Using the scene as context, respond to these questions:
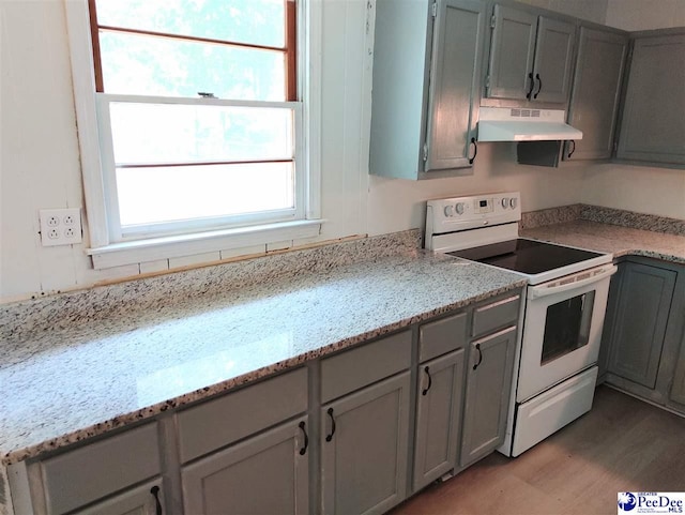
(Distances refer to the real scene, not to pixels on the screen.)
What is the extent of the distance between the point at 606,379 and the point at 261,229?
2411 mm

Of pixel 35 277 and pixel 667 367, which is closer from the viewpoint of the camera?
pixel 35 277

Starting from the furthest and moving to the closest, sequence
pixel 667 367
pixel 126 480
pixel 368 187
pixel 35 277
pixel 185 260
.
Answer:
pixel 667 367
pixel 368 187
pixel 185 260
pixel 35 277
pixel 126 480

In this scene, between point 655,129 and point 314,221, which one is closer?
point 314,221

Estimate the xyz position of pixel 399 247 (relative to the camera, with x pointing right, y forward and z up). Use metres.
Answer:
(0.29, 2.61, 0.05)

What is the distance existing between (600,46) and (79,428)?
3075 millimetres

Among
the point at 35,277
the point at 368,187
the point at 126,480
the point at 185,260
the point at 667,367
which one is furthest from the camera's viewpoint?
the point at 667,367

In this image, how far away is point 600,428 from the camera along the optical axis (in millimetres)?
2775

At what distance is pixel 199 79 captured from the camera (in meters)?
1.86

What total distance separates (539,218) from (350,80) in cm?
181

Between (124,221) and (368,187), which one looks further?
(368,187)

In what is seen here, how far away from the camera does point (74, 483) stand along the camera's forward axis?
1.19 m

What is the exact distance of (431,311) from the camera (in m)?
1.87

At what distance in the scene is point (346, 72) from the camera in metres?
2.22

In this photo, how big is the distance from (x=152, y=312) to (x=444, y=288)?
3.71ft

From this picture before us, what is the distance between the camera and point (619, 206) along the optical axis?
352cm

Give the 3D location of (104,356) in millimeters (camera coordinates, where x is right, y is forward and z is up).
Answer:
(-684, 1475, -283)

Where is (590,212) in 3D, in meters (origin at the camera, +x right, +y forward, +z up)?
(1.77, 3.67, 0.32)

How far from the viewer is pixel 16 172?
5.04ft

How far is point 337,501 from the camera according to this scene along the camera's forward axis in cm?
181

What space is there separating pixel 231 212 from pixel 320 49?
0.76m

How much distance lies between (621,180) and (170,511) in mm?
3387

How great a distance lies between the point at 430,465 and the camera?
7.02 ft
